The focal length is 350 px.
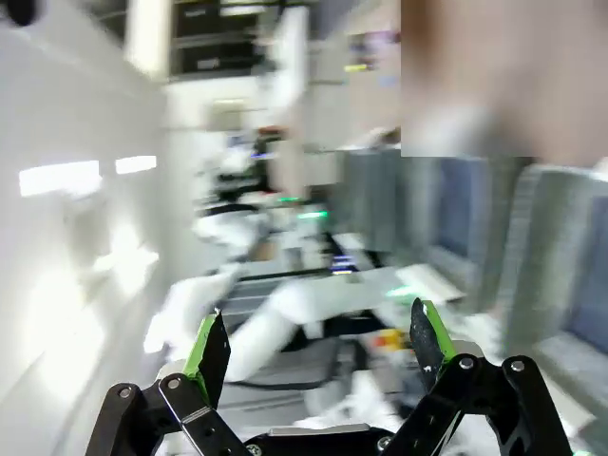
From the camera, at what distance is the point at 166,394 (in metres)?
0.092

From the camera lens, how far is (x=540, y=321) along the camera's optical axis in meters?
0.300

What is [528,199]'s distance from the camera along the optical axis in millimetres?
245

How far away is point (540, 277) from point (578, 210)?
7.9 cm

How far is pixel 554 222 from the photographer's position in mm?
258

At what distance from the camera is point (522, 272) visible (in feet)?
0.929

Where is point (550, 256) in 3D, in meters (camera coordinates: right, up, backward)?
(0.244, -0.017, -0.272)

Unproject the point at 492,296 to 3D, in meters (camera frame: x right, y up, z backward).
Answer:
(0.232, -0.070, -0.365)

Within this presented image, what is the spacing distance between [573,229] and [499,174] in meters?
0.105

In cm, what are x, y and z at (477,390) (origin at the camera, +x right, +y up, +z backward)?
(5.5, -4.6, -8.9)

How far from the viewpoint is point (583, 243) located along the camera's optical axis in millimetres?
251

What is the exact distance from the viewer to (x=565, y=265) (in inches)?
10.45

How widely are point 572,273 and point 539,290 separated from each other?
42 millimetres

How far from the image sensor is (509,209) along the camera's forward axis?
1.097ft

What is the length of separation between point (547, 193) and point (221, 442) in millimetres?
303

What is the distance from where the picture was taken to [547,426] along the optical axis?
0.063 meters
